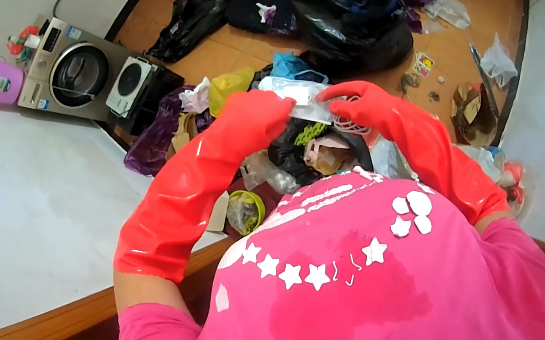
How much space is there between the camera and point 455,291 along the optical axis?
14.3cm

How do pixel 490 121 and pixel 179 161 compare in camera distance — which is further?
pixel 490 121

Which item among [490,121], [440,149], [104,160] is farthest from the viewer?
[104,160]

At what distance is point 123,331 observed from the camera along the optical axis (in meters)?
0.219

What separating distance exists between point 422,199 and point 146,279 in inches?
12.77

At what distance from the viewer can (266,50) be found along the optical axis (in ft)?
5.049

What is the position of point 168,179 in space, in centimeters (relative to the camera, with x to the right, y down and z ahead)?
(-15.0, 1.3, 35.4)

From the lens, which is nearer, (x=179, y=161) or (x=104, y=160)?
(x=179, y=161)

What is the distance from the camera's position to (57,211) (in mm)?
757

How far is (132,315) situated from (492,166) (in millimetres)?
1036

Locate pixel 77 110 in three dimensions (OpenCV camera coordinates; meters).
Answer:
(-1.466, -0.487, 1.525)

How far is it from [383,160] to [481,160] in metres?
0.610

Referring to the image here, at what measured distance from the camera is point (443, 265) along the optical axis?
164 millimetres

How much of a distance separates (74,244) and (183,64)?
4.823ft

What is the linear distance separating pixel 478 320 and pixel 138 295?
0.348 metres

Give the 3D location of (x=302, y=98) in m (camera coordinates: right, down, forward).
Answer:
(0.051, -0.124, 0.432)

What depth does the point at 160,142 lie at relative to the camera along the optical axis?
172.8 cm

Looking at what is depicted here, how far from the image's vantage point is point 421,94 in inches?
49.10

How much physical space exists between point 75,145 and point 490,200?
1927 mm

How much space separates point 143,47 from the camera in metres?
1.760

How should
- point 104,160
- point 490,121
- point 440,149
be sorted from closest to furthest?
point 440,149 → point 490,121 → point 104,160

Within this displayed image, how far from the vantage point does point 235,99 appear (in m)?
0.385
